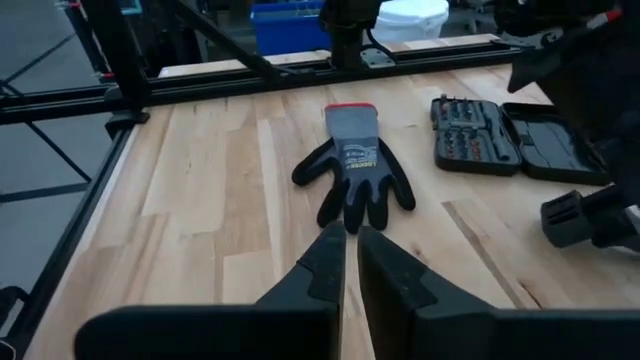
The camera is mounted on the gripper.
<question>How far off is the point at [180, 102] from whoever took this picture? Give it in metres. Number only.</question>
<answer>0.536</answer>
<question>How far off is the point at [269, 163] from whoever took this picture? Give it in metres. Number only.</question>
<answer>0.399</answer>
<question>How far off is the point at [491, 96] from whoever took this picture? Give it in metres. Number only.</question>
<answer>0.518</answer>
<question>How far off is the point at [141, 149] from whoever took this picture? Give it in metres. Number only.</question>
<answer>0.433</answer>
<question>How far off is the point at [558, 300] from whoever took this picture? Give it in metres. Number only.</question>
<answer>0.248</answer>
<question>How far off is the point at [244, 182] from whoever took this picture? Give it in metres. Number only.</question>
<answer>0.372</answer>
